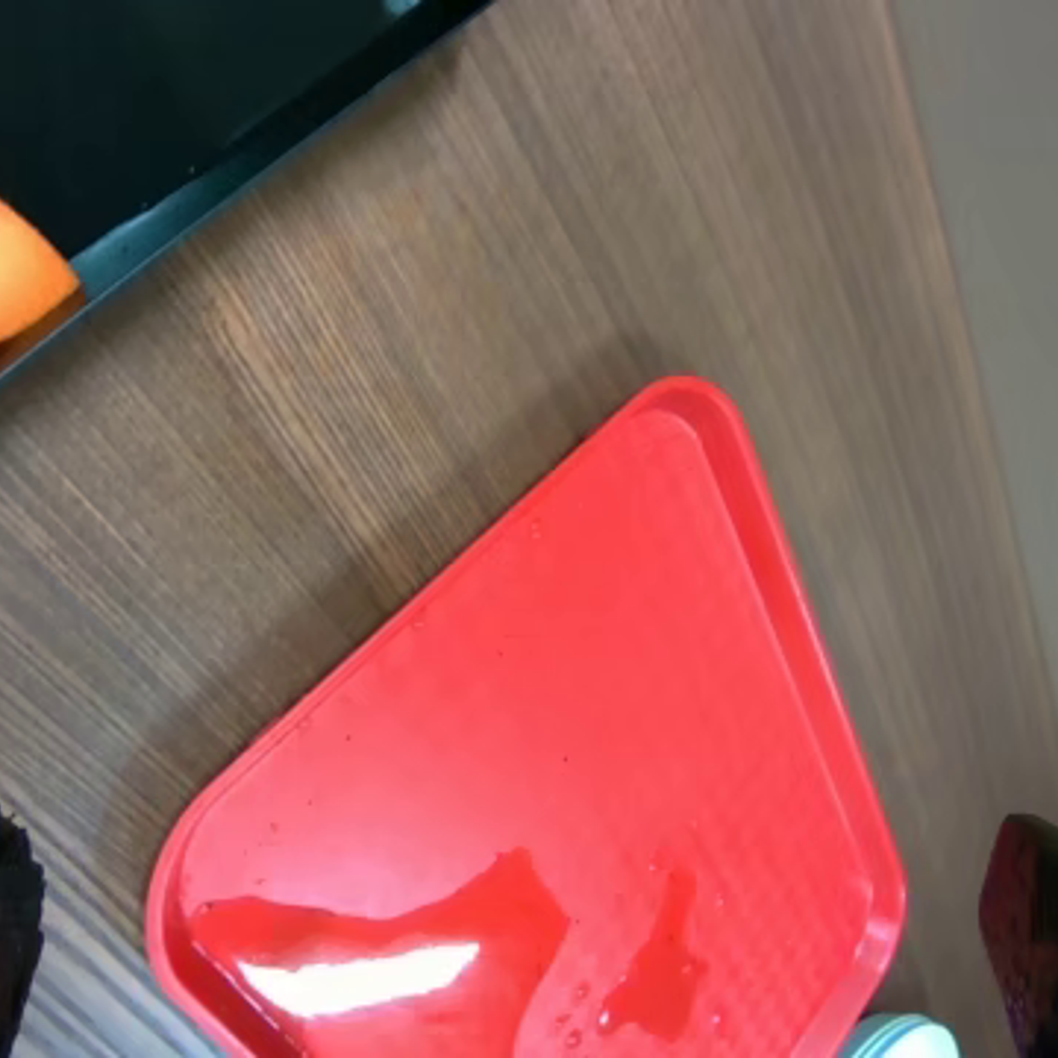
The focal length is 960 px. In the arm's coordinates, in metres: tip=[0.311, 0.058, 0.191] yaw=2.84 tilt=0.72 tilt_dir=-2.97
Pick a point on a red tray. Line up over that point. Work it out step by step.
Red tray: at (539, 853)
Where the gripper would land: (35, 563)
Error right in the picture ~ 0.180 m
Error up in the picture ~ -0.138 m
Picture right, in the arm's axes = (cos(yaw), sin(yaw)) = (cos(2.84), sin(2.84)) = (-0.955, 0.297)
Picture up, in the arm's axes = (-sin(yaw), cos(yaw)) = (-0.297, -0.955)
Move = error right * picture right + error up * picture up = 0.180 * (-0.955, 0.297) + (-0.138) * (-0.297, -0.955) = (-0.131, 0.185) m
New position = tip + move = (0.311, 0.058) + (-0.131, 0.185) = (0.180, 0.243) m
Length of the move = sqrt((-0.131)**2 + 0.185**2) = 0.227 m
Lined up to begin with (within 0.02 m)? 0.227 >= 0.02, so no
